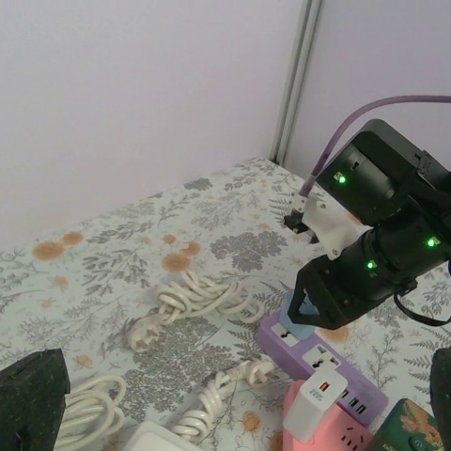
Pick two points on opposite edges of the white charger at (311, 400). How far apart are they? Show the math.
Physical size ≈ 2.6 cm
Opposite edges: (299, 392), (326, 411)
Apparent size = √((326 - 299)² + (411 - 392)²) = 33 px
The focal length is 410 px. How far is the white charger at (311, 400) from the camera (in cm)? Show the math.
Distance from the camera = focal length · physical size / apparent size = 410 · 2.6 / 33 = 32.3 cm
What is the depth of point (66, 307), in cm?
49.8
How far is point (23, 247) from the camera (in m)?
0.571
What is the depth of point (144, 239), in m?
0.624
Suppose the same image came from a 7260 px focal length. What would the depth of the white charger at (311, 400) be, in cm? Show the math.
Distance from the camera = focal length · physical size / apparent size = 7260 · 2.6 / 33 = 572.0 cm
